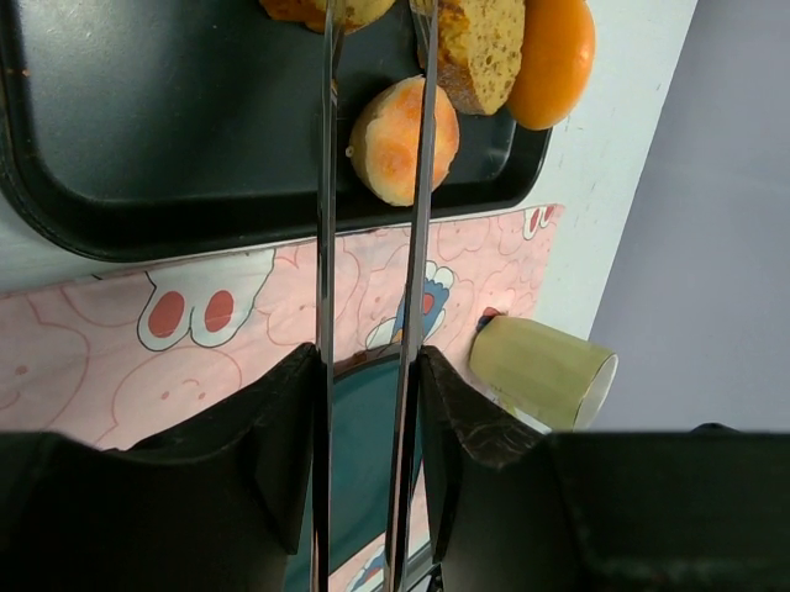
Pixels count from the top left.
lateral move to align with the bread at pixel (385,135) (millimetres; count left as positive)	-4
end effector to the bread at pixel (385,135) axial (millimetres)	130
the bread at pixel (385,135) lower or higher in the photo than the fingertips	higher
